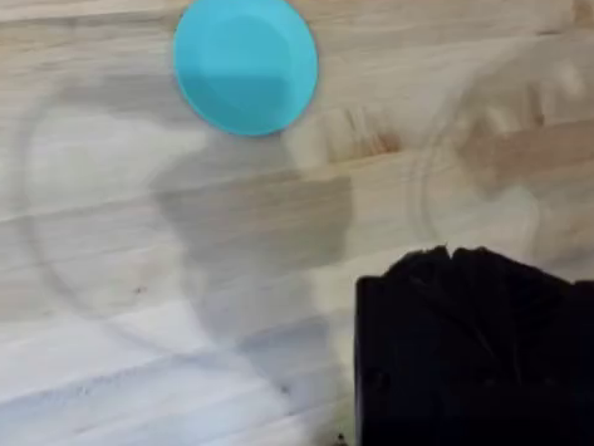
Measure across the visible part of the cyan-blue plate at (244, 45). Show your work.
True size: about 11.3 cm
Opposite edges: (175, 64), (317, 64)
Size in pixels = 317 - 175 = 142 px
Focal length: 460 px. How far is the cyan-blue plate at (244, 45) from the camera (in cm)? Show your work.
Distance from the camera = focal length * true size / size in pixels = 460 * 11.3 / 142 = 36.6 cm
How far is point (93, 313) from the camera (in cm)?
37.1
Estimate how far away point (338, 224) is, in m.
0.42
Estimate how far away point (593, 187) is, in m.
0.51
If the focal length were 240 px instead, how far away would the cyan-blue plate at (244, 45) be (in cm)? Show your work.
Distance from the camera = focal length * true size / size in pixels = 240 * 11.3 / 142 = 19.1 cm
